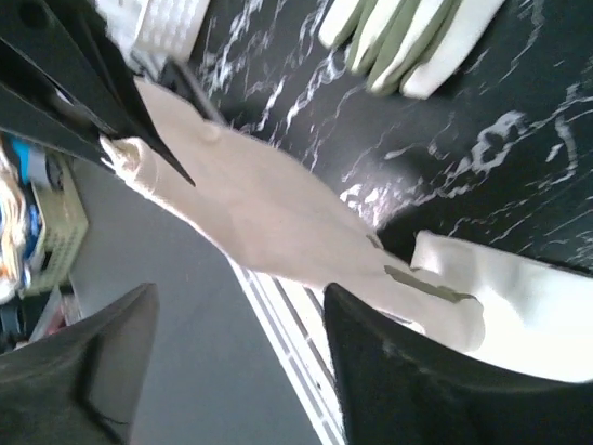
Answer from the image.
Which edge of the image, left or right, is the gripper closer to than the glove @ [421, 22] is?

left

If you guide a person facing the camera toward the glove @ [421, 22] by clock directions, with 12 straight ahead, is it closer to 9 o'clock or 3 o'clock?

9 o'clock

